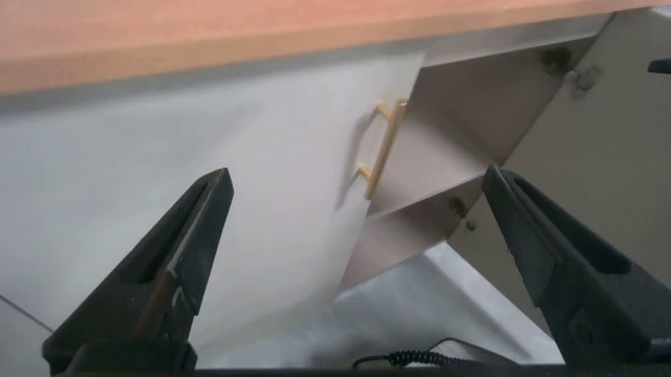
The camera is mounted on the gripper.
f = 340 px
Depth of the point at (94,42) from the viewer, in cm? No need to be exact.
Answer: 17cm
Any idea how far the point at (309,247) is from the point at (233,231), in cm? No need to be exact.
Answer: 16cm
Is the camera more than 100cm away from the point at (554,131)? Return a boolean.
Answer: False
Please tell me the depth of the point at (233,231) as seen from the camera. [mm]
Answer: 358mm
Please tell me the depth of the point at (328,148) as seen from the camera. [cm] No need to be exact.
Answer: 34cm
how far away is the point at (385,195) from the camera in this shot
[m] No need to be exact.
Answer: 0.64m
